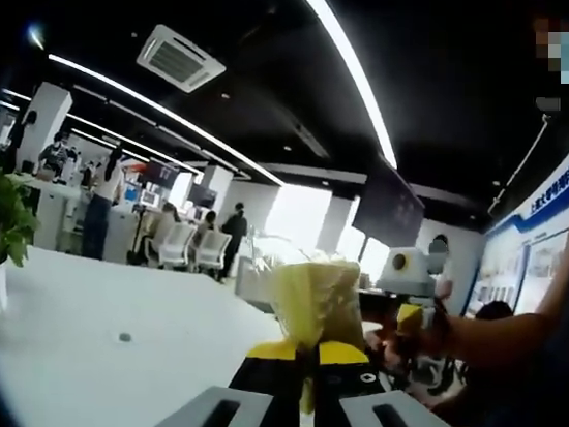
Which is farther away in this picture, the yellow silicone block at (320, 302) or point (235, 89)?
Point (235, 89)
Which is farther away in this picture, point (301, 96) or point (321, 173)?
Point (321, 173)
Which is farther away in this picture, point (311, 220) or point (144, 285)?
Point (311, 220)
